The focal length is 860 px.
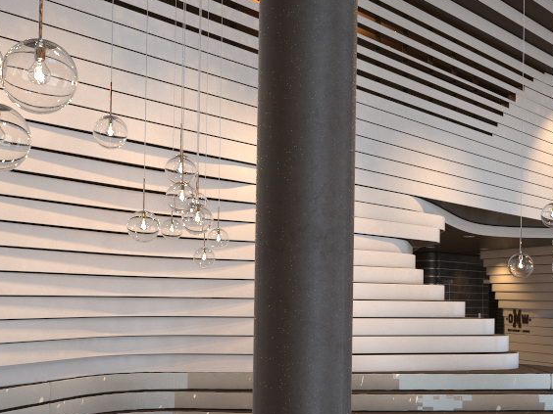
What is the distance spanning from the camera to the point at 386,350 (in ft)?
28.2

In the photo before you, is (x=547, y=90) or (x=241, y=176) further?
(x=547, y=90)

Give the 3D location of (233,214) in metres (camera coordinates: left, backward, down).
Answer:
(0.39, -8.12, 0.08)

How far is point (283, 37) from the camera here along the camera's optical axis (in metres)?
3.22

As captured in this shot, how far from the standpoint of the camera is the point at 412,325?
8.76 metres

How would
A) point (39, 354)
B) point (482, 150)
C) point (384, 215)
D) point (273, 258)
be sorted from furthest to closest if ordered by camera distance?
point (482, 150) → point (384, 215) → point (39, 354) → point (273, 258)

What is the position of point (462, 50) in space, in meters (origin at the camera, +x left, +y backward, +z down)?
(-2.46, -11.51, -2.06)

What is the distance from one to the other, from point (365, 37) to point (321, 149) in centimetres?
685

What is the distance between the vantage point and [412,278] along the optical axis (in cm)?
954

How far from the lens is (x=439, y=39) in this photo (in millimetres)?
11064

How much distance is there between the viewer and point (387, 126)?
32.7 feet

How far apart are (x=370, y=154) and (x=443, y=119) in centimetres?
176

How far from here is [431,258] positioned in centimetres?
1963

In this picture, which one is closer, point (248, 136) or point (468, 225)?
point (248, 136)

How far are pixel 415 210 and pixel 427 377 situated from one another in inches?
106

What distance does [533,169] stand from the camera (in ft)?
42.8

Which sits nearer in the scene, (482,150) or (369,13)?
(369,13)

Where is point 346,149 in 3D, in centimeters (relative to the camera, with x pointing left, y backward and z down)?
(-26, -322, -21)

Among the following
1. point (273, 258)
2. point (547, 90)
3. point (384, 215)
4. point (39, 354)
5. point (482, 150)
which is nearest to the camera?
point (273, 258)

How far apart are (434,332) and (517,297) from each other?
9.61m

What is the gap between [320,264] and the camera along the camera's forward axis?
10.2 ft

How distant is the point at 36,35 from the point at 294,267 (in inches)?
161

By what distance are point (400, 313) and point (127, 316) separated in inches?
109
